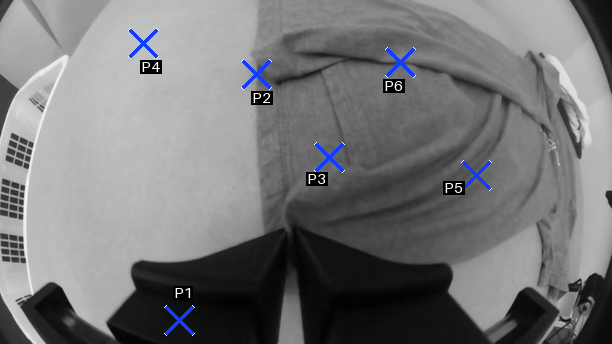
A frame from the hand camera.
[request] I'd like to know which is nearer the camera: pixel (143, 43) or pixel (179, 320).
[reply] pixel (179, 320)
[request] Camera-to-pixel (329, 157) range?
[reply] roughly 138 millimeters
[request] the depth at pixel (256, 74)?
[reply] roughly 153 millimeters
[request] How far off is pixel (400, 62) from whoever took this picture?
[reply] roughly 148 millimeters
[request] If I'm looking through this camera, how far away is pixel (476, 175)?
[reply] roughly 129 millimeters
